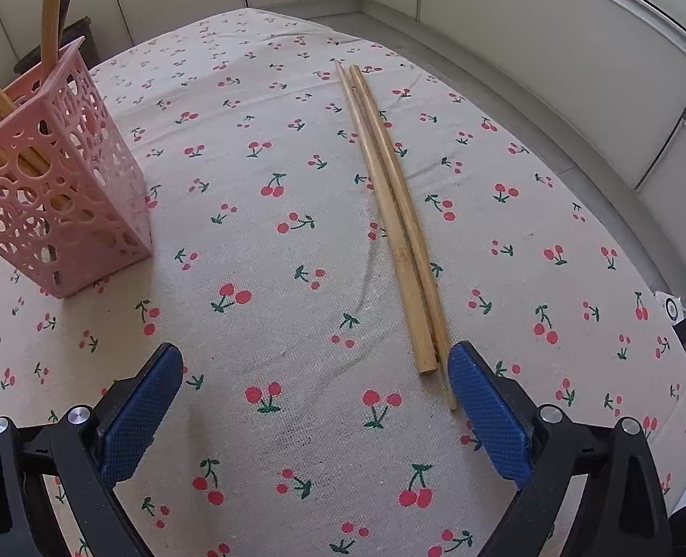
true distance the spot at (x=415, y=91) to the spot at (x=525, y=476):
24 centimeters
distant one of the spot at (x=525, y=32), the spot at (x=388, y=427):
the spot at (x=525, y=32)
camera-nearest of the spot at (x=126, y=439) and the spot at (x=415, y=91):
the spot at (x=126, y=439)
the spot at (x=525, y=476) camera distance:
6 centimeters
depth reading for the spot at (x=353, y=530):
9 centimeters
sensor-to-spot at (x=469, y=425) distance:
11 centimeters
